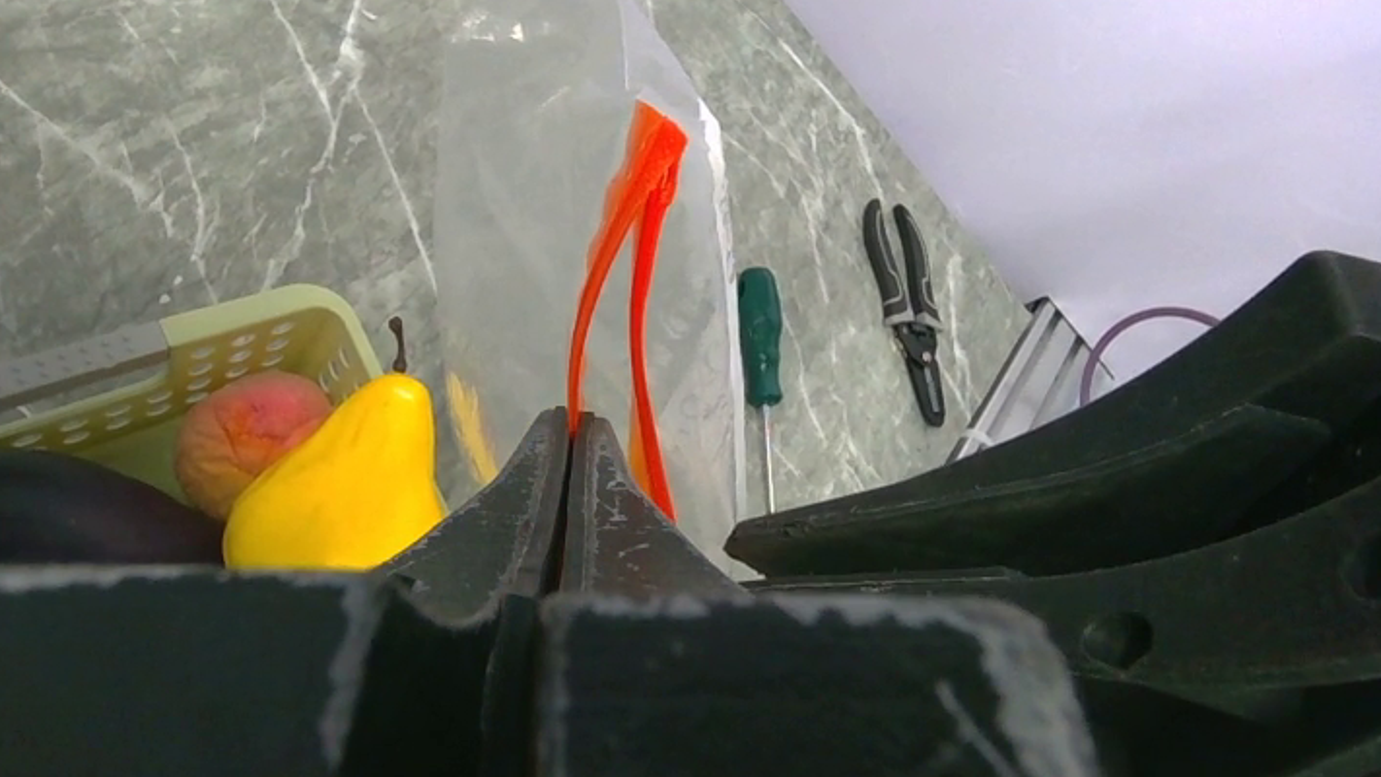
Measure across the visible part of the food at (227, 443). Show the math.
True span ~ 5.8 cm
Edge pixels: (182, 489), (296, 375)
Span in pixels = sqrt((296 - 182)**2 + (489 - 375)**2) = 161 px
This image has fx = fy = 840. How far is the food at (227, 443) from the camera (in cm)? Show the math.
Depth = focal length * true span / span in pixels = 840 * 5.8 / 161 = 30.3 cm
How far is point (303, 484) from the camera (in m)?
0.268
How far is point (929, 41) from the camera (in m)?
0.647
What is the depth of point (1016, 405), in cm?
63.7
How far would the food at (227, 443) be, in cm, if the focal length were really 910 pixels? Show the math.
Depth = focal length * true span / span in pixels = 910 * 5.8 / 161 = 32.8 cm
